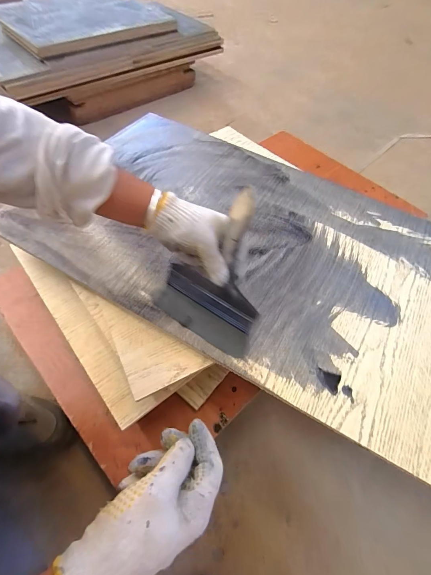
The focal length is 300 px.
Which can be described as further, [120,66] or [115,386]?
[120,66]

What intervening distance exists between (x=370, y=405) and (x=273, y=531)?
30.6cm

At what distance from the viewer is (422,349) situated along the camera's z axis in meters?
0.45

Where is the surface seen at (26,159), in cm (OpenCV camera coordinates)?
(-19.2, -12.9, 31.3)

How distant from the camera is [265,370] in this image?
426 millimetres

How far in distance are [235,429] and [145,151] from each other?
2.166ft

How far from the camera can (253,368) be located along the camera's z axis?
426mm

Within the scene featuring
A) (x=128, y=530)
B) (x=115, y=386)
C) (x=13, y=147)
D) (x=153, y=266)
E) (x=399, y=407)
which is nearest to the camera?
(x=128, y=530)

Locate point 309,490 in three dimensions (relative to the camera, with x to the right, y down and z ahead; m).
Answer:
(0.176, 0.380, 0.531)

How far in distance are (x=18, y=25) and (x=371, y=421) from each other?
5.310 ft

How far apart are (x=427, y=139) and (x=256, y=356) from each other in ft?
4.37

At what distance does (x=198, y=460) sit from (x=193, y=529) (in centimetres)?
5.8

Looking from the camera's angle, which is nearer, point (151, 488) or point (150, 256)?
point (151, 488)

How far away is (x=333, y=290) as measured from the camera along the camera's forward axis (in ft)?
1.67

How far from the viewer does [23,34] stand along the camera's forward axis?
1.08 meters

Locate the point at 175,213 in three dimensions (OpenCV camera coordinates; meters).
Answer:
(-0.050, -0.094, 0.386)

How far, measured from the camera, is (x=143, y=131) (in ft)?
2.44

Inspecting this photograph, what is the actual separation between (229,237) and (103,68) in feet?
3.49

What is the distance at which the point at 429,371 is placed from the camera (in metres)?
0.43

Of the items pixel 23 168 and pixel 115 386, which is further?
pixel 115 386

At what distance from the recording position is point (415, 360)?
44.2 cm

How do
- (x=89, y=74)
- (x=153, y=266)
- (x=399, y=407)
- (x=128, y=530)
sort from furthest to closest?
(x=89, y=74)
(x=153, y=266)
(x=399, y=407)
(x=128, y=530)

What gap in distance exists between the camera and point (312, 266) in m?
0.54
